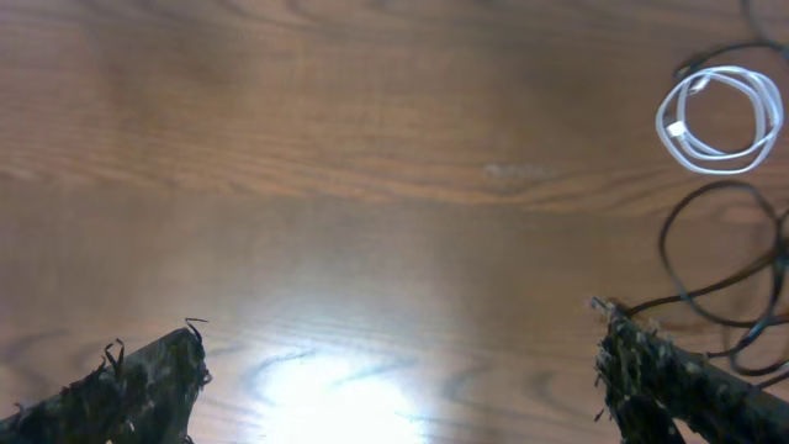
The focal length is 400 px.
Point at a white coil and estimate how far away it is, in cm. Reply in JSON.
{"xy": [688, 149], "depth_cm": 45.6}
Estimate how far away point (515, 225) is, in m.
0.462
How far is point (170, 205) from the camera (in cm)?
48.7
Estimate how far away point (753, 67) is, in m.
0.461
